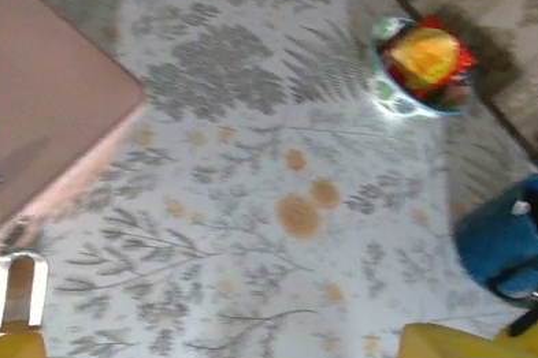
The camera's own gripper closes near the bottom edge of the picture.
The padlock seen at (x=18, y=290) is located 26.4cm from the end effector's fingertips.
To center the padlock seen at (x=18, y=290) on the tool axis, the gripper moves 12.1cm to the left and 14.1cm down.
